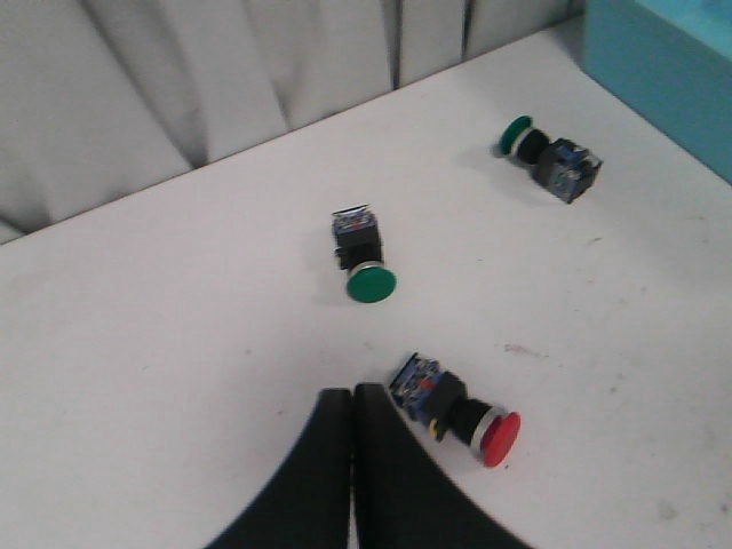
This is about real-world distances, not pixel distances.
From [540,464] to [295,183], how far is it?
316 millimetres

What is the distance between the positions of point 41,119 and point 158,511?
0.963 feet

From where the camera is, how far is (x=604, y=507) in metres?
0.341

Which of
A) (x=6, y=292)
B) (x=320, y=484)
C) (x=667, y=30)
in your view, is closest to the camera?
(x=320, y=484)

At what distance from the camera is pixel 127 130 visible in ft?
1.530

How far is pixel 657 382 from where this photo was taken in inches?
14.95

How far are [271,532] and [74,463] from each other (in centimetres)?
39.7

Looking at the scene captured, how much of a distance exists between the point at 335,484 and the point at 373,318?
36.2 cm

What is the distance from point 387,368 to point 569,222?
197 millimetres

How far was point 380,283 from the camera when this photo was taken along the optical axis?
42.6cm

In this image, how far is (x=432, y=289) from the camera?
44.4 centimetres

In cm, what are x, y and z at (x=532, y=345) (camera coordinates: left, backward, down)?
(-12.0, -40.6, 7.0)

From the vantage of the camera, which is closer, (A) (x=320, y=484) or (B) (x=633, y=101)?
(A) (x=320, y=484)

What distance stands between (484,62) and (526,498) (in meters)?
0.430

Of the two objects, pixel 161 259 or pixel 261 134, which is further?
pixel 261 134

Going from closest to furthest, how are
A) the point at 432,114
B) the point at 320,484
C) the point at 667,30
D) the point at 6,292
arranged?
the point at 320,484 < the point at 667,30 < the point at 6,292 < the point at 432,114

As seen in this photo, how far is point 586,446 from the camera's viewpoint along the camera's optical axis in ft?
1.187

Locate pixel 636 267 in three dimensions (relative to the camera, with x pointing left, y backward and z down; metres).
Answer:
(-0.208, -0.434, 0.014)

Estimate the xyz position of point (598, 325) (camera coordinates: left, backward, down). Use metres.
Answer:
(-0.168, -0.409, 0.055)

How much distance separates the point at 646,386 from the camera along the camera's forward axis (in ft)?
1.244

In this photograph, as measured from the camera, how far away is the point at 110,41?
40.4 centimetres

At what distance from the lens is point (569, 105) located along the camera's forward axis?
1.784 ft

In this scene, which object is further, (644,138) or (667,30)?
(644,138)
